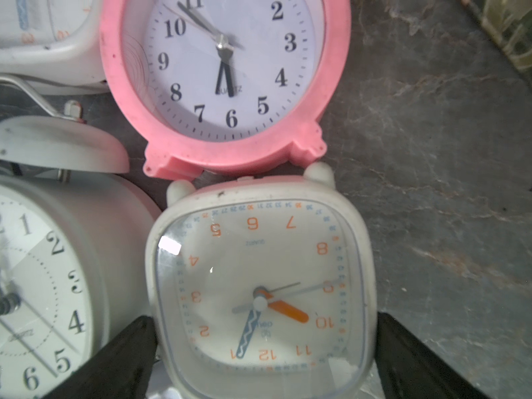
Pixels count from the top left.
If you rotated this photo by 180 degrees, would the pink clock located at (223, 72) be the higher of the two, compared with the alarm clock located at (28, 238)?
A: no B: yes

A

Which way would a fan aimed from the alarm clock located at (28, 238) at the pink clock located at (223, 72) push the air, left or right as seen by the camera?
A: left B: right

B

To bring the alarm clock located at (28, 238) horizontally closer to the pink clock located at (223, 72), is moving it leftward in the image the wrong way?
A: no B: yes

B

